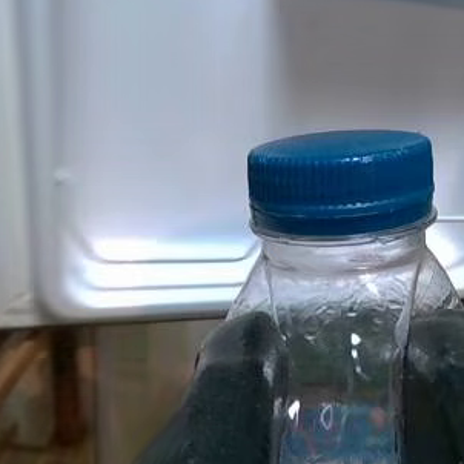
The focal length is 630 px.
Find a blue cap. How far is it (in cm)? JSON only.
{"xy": [340, 182], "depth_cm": 8.4}
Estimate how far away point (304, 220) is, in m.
0.088
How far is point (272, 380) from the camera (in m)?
0.082
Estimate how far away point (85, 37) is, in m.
0.334
